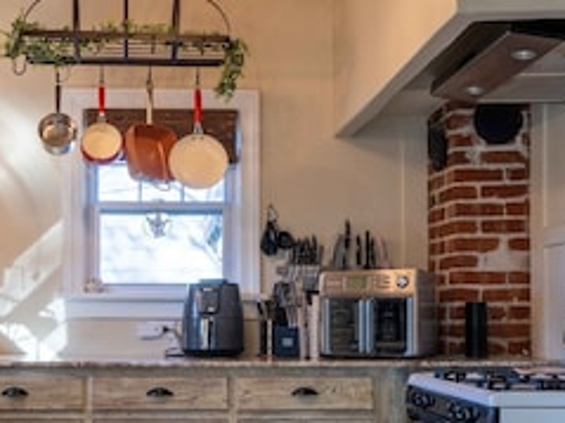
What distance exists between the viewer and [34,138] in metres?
3.47

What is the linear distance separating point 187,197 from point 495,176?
1340 millimetres

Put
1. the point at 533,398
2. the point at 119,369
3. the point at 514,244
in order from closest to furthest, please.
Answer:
1. the point at 533,398
2. the point at 119,369
3. the point at 514,244

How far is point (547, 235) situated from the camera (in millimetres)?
3328

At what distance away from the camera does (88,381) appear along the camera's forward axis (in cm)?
278

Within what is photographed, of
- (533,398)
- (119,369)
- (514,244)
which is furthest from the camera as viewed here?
(514,244)

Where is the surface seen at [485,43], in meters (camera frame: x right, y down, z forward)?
(0.62, -0.52, 2.63)

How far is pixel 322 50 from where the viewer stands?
3.76 meters

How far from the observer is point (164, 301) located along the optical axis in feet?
11.3

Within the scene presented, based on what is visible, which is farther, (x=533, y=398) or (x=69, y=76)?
(x=69, y=76)

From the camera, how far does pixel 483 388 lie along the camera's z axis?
225 centimetres

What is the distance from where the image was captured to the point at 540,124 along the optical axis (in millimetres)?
3443

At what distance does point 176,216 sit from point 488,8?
175cm

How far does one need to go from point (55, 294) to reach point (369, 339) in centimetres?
143

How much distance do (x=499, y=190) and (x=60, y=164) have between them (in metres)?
1.93

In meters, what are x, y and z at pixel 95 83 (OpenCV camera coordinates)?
(-0.88, -0.59, 3.55)

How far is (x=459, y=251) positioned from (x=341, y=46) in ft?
3.48

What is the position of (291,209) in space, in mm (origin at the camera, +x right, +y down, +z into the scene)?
(30, -1, 3630)

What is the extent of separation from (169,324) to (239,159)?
0.84m

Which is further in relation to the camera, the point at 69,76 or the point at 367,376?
the point at 69,76

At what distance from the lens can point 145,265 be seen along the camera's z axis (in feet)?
11.5

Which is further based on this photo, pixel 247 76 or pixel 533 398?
pixel 247 76

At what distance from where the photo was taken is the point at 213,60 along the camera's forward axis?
286 cm
